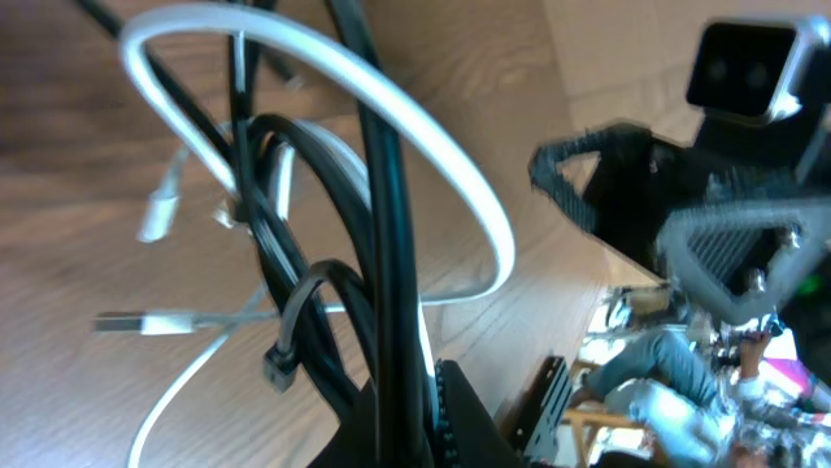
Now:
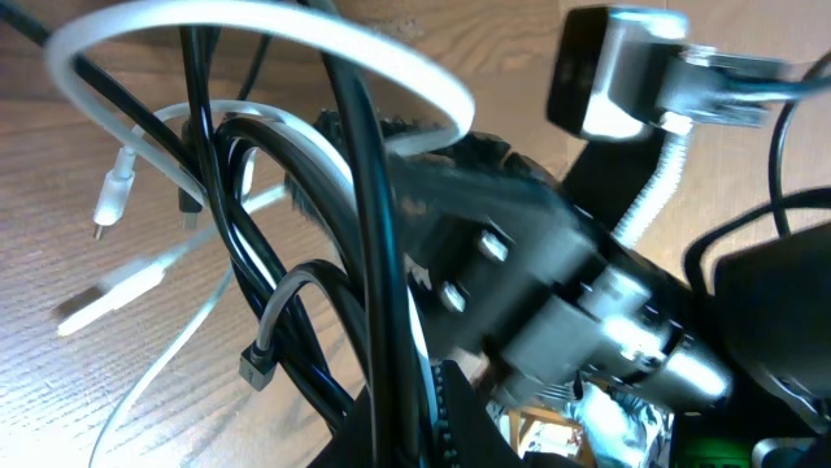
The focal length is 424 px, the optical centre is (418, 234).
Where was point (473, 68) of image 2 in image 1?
[470, 92]
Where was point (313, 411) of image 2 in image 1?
hidden
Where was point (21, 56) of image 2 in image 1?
[80, 168]
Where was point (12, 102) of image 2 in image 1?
[77, 207]
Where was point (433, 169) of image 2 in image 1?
moved
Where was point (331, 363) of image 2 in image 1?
hidden
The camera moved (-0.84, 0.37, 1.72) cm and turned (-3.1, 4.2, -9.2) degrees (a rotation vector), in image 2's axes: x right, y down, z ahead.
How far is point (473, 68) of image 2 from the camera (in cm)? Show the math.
In image 1: (470, 92)
Lens distortion: small
Corrected for the turn = (470, 92) rotated by (3.1, -4.2, 9.2) degrees = (464, 75)
Parallax in x = 464 - 473 = -9 px, too small to triangulate
Depth ≈ 50.4 cm
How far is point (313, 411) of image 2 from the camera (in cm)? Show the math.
In image 1: hidden, so can't triangulate
Depth ≈ 32.5 cm
